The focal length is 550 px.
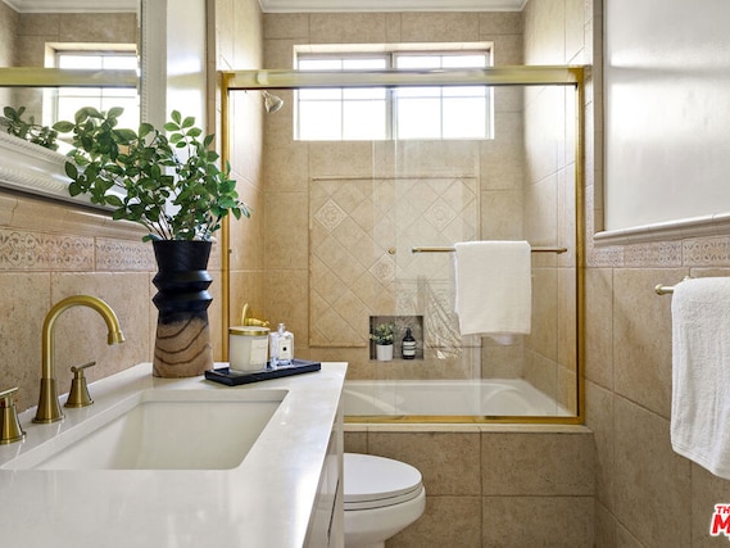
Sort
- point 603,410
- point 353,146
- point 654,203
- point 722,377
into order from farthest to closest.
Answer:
1. point 353,146
2. point 603,410
3. point 654,203
4. point 722,377

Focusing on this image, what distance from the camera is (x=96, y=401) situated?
3.09 ft

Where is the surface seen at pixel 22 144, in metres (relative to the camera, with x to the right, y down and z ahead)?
(-0.54, -0.20, 0.86)

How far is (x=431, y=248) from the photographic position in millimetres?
2293

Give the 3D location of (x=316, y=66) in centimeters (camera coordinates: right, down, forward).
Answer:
(-29, -124, 327)

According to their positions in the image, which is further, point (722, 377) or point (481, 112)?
point (481, 112)

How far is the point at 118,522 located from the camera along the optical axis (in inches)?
18.7

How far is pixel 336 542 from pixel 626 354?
1185 mm

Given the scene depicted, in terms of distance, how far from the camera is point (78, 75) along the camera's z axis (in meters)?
1.06

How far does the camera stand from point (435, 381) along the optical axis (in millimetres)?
2265

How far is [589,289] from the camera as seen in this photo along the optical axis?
6.85 feet

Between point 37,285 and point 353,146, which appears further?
point 353,146

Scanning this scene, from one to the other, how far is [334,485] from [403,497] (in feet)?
2.60

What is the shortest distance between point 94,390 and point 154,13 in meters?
1.00

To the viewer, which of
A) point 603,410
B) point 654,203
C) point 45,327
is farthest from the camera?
point 603,410

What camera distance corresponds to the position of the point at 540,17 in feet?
8.94

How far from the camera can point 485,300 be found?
85.1 inches

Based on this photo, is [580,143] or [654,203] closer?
[654,203]

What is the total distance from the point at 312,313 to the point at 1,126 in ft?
7.15

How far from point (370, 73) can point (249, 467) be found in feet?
6.36

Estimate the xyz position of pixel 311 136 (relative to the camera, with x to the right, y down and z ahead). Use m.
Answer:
(-0.30, -0.77, 3.05)

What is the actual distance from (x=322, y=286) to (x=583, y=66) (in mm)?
1591

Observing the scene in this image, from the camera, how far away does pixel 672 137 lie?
4.95 ft
